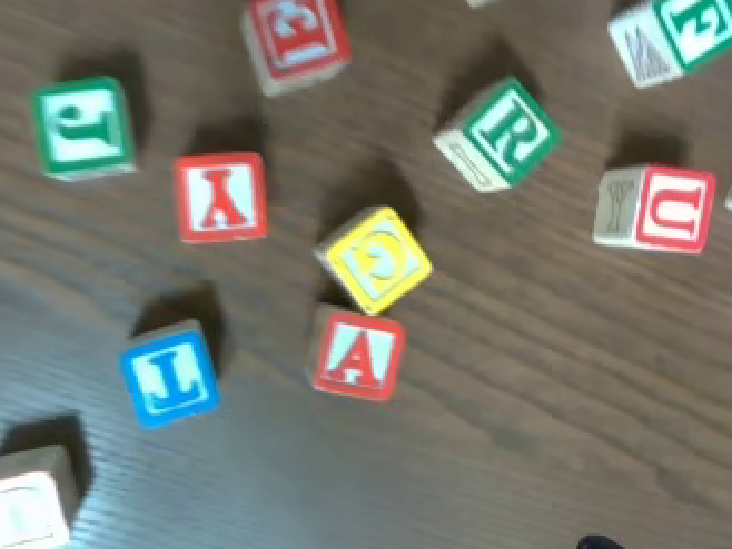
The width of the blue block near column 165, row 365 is 1.2 inches.
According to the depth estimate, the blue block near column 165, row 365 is 10.3 inches from the camera.
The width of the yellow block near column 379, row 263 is 1.2 inches.
